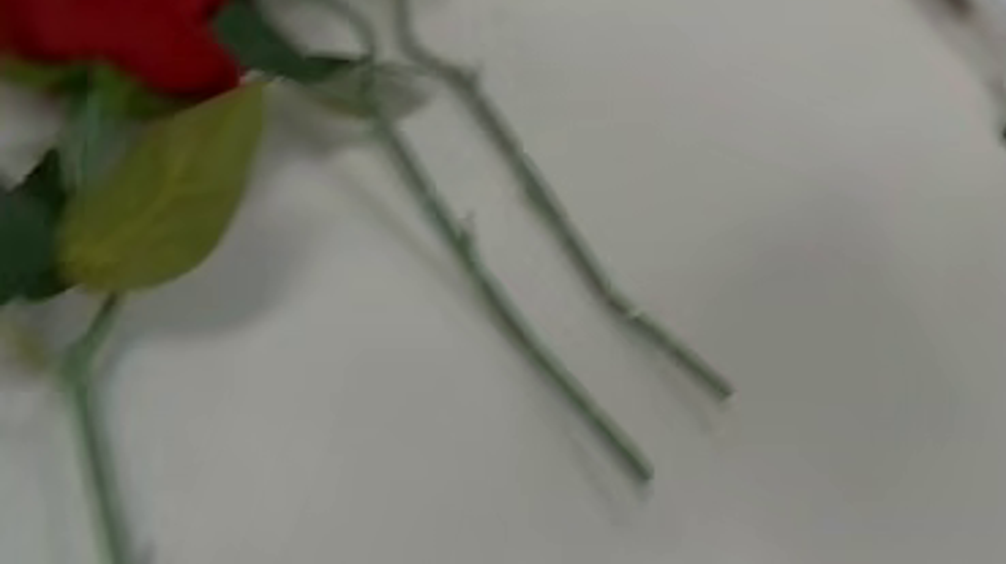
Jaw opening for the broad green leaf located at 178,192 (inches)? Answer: 1.4 in.
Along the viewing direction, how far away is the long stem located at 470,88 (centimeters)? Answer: 43.7 cm.
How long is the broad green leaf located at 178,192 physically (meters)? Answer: 0.066 m.
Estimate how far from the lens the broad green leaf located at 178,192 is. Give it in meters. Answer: 0.291 m.
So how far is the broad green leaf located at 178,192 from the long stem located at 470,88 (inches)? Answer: 6.4 in.
